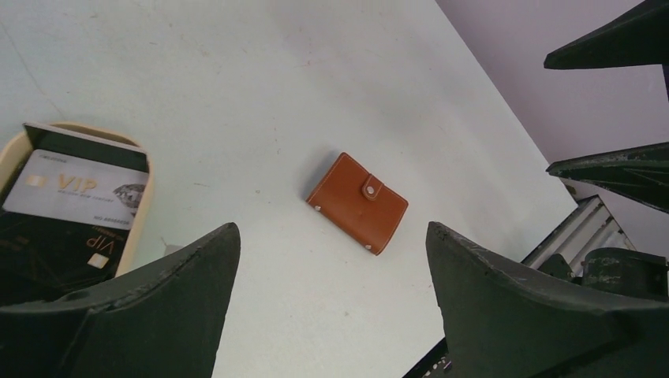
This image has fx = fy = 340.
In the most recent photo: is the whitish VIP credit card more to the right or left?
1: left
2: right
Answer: 1
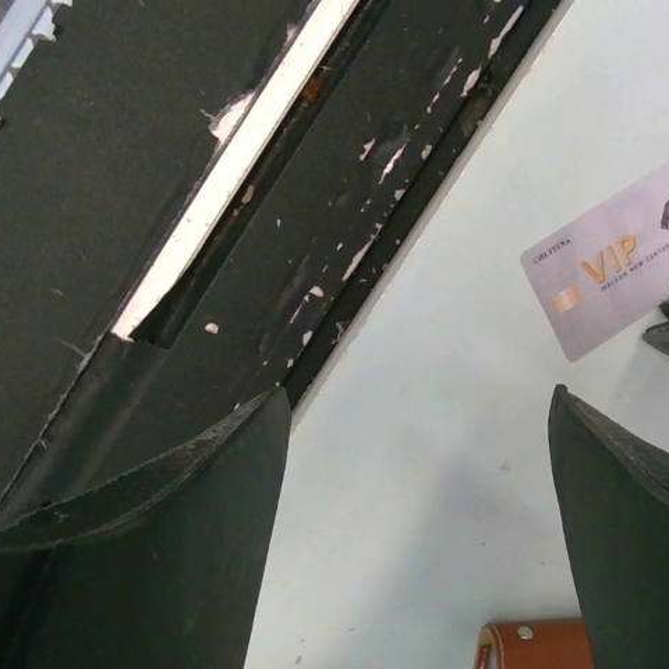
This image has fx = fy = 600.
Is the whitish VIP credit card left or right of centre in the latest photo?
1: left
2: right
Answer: 2
